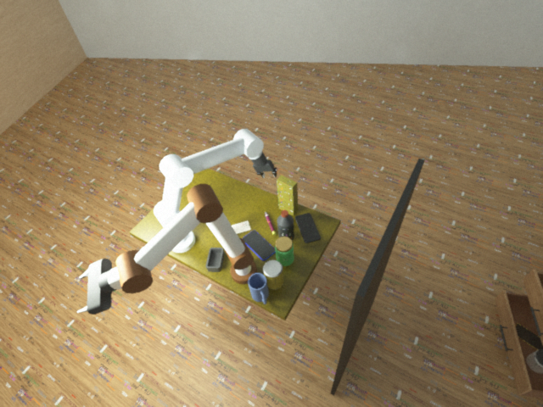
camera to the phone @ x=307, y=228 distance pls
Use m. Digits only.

1.50

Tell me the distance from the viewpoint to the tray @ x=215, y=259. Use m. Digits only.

1.44

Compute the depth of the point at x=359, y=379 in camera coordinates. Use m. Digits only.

1.69

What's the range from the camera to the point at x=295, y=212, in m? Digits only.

1.56

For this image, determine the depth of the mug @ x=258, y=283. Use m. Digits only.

1.33

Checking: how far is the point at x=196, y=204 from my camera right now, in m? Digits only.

0.97

